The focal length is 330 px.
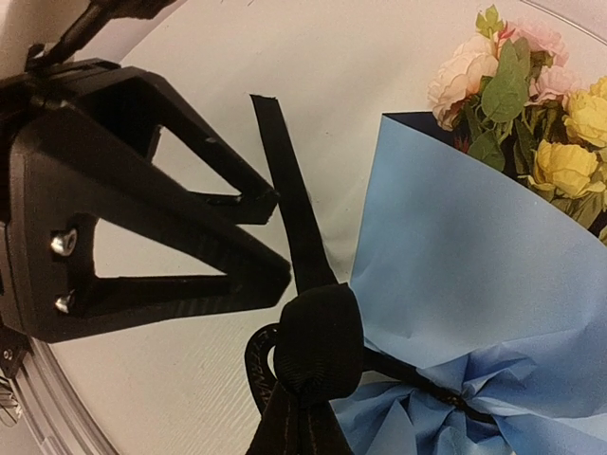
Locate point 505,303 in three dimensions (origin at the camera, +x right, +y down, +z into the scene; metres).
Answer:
(0.084, 0.030, 0.110)

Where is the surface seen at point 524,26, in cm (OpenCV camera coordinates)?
(19.2, -17.1, 19.3)

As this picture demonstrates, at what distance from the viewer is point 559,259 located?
0.096 meters

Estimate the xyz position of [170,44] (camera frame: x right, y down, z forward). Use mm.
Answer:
(-188, -274, 409)

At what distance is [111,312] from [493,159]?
0.217 m

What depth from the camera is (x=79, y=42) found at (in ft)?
0.237

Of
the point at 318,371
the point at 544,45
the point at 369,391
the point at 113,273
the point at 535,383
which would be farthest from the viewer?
the point at 113,273

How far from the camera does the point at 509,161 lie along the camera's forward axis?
7.61 inches

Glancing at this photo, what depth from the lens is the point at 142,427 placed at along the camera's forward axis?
22.8 centimetres

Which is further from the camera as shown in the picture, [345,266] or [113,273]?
[113,273]

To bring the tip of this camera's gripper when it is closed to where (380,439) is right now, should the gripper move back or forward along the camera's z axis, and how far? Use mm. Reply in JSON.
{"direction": "forward", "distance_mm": 34}

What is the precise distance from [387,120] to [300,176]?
0.346ft

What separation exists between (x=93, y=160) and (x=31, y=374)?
0.379 m

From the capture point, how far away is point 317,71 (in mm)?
314

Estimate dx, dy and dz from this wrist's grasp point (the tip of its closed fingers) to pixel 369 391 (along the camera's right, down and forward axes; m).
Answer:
(0.036, 0.036, 0.062)

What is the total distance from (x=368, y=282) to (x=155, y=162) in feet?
0.864

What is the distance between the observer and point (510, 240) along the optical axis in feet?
0.357

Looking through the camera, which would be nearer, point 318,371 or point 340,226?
point 318,371

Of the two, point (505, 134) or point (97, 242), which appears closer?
point (505, 134)

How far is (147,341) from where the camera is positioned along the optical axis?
255mm

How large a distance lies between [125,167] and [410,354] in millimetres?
143

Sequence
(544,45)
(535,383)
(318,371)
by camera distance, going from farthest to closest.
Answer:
(544,45) → (535,383) → (318,371)

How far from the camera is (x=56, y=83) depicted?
69mm

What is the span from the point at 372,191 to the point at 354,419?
0.427 ft

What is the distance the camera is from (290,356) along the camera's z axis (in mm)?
79

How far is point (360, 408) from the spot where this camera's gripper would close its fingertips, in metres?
0.073

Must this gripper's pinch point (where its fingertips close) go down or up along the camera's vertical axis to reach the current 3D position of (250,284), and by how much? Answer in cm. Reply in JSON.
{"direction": "up", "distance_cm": 3.5}
